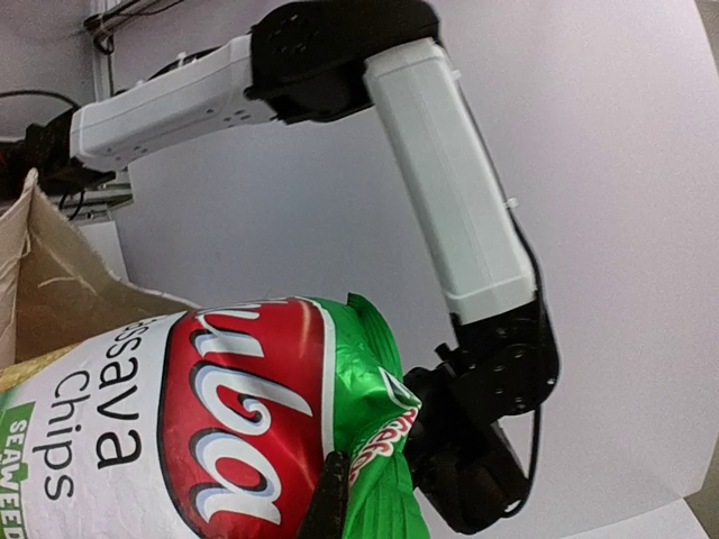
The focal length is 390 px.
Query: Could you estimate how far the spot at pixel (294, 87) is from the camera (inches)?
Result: 9.1
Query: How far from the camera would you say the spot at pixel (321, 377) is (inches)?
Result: 3.8
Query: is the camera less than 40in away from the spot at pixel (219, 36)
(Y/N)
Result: Y
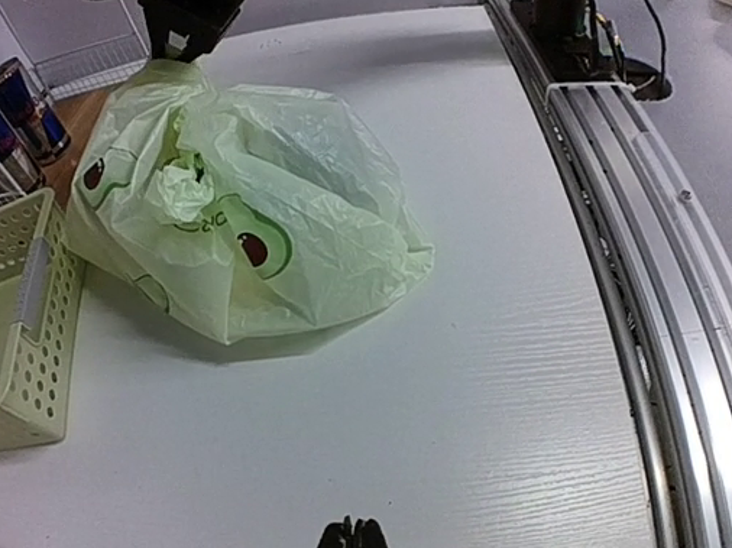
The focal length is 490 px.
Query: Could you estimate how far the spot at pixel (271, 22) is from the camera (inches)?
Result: 26.0
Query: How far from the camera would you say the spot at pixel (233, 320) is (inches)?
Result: 12.1
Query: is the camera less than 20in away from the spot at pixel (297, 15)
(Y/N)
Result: N
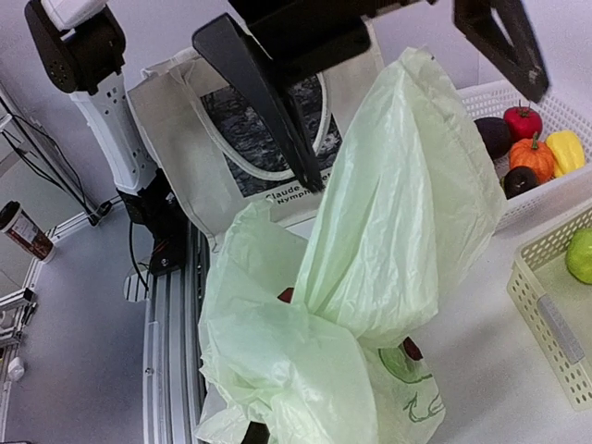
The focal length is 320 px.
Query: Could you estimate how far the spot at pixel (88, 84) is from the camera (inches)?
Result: 11.8
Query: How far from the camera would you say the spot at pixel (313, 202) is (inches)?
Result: 20.4
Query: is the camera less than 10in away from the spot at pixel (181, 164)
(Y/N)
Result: N
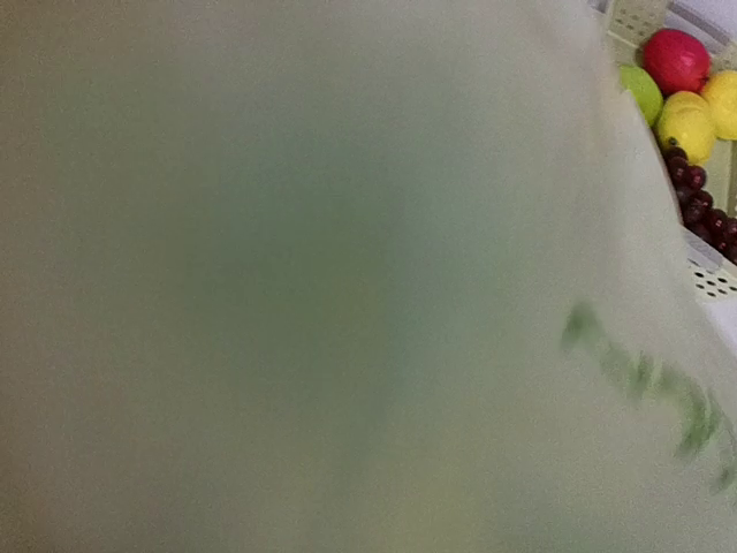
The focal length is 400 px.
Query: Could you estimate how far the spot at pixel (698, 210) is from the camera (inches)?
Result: 9.0
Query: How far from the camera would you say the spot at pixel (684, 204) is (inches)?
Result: 9.1
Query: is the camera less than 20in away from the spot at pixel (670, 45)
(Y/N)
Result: Y
